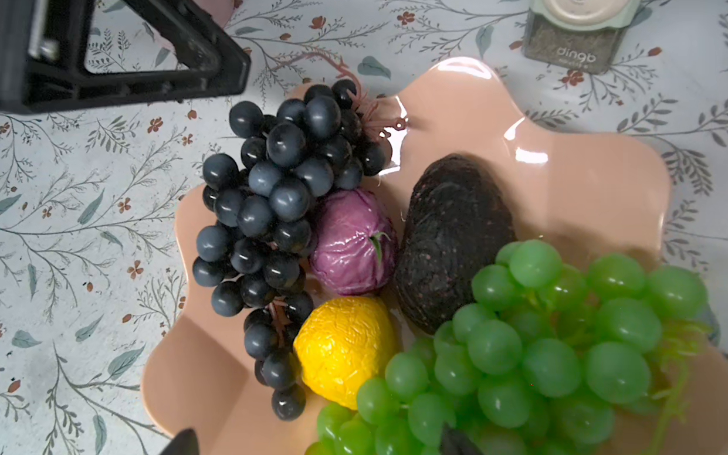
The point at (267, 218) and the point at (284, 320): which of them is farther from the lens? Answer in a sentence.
It's the point at (284, 320).
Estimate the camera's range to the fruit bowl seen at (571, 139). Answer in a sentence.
I'd say 206 millimetres.
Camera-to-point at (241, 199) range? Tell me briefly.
Estimated at 188 millimetres.
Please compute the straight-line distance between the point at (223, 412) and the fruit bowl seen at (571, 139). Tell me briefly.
About 215 millimetres apart.
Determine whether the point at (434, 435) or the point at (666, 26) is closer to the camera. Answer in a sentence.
The point at (434, 435) is the nearer one.
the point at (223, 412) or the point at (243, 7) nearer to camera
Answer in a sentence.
The point at (223, 412) is closest.
